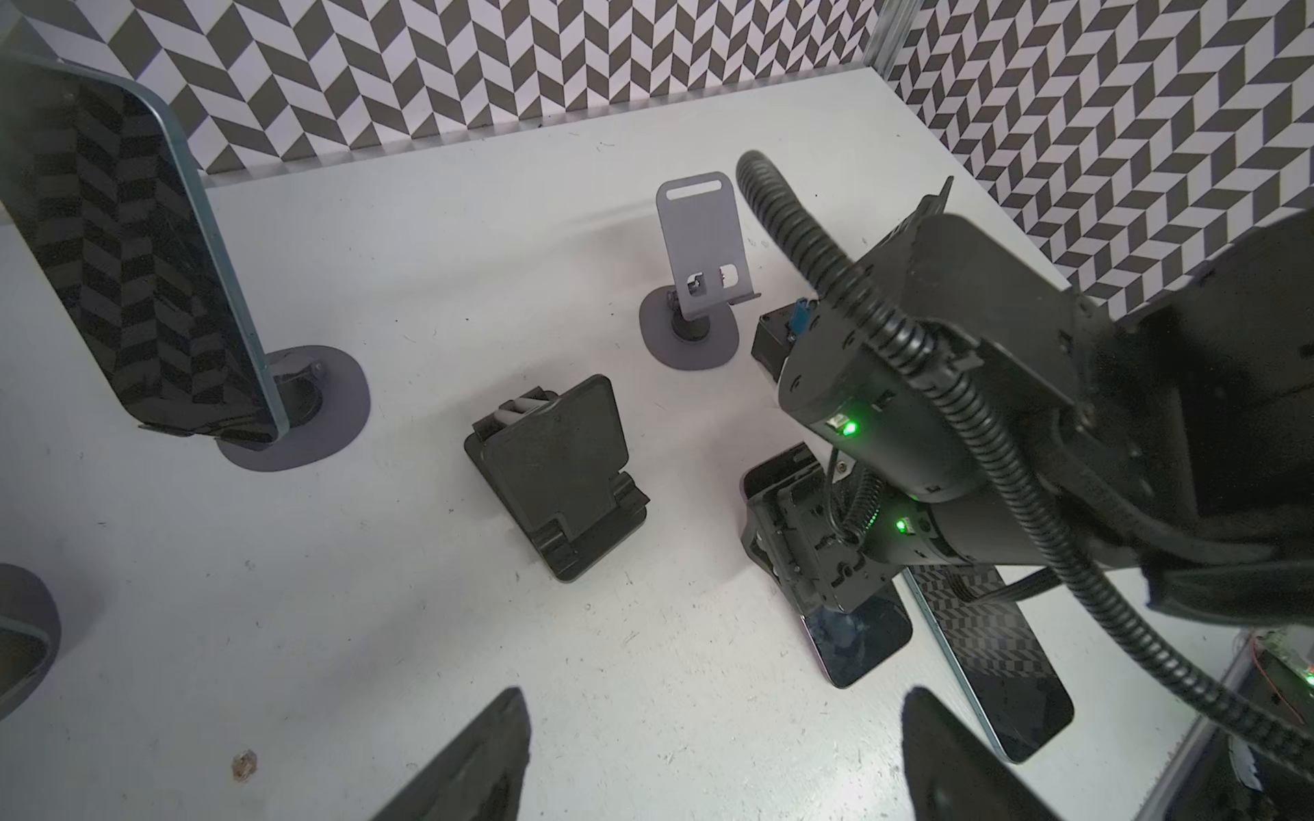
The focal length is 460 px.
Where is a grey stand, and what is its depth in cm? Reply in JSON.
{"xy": [317, 374], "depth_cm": 30.0}
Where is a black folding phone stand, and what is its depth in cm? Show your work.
Position in the image: (549, 451)
Opposite edges: (509, 512), (623, 431)
Size in the image = √((623 − 509)² + (512 − 431)²) = 140 px
Physical size ≈ 7.2 cm
Distance from the camera = focal length × physical size ÷ size in the image = 460 × 7.2 ÷ 140 = 23.7 cm
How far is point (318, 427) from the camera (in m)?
0.294
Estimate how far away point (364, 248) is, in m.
0.353
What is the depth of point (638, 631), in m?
0.289
